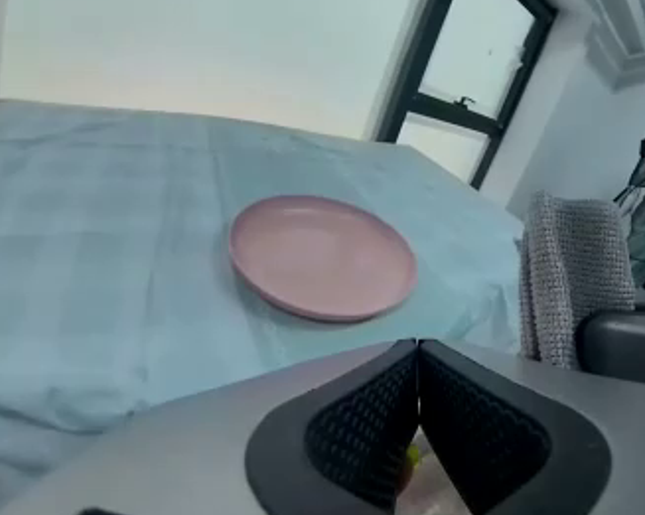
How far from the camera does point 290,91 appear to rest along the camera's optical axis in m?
1.112

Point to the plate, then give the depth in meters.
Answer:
[322,255], 0.430 meters

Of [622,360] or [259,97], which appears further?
[259,97]

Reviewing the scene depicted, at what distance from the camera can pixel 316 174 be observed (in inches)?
25.12

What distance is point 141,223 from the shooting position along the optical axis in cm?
38.8

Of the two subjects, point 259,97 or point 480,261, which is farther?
point 259,97

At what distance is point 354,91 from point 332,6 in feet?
1.230

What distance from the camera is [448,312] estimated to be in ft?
1.272

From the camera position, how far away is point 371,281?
408 mm

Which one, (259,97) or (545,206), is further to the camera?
(259,97)

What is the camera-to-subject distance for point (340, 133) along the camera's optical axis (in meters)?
1.303

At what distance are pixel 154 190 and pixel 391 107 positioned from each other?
110.4 centimetres

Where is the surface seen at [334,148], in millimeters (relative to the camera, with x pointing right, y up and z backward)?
(24, 301, -807)

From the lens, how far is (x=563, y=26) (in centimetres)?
101.6

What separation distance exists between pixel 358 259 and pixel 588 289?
0.359m

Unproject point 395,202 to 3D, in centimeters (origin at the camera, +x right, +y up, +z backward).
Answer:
(15.3, 11.7, -62.0)

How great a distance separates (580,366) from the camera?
0.086 meters

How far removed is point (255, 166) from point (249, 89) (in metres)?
0.659
